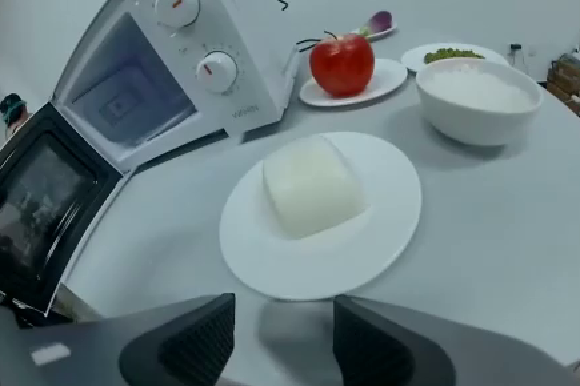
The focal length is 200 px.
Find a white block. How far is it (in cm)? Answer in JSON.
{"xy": [314, 188], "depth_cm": 12.4}
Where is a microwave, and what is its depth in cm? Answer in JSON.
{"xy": [198, 21], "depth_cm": 14.6}
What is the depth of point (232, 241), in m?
0.16
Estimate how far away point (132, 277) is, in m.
0.20
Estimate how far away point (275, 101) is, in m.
0.22
